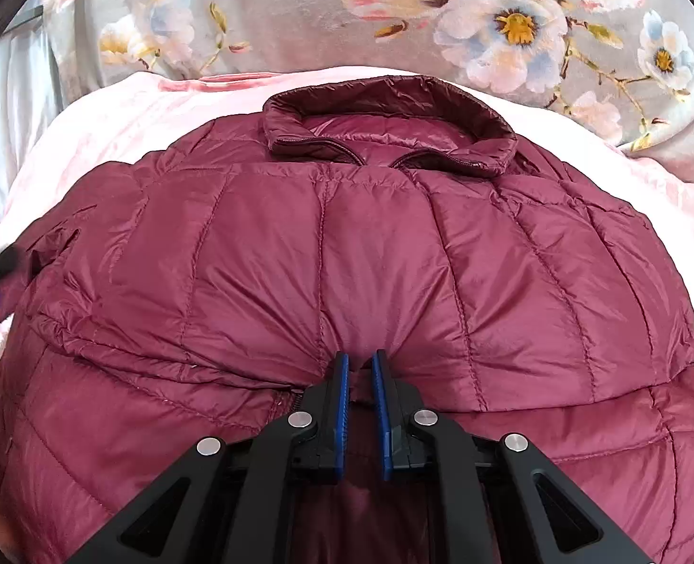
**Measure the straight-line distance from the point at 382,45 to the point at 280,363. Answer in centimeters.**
approx. 47.1 centimeters

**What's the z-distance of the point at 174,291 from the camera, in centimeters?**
approx. 11.9 centimeters

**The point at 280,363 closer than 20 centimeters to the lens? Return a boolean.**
true

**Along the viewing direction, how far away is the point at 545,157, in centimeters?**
approx. 21.0 centimeters

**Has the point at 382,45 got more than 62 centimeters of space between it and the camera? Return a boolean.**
false

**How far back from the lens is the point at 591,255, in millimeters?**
approx. 130 millimeters

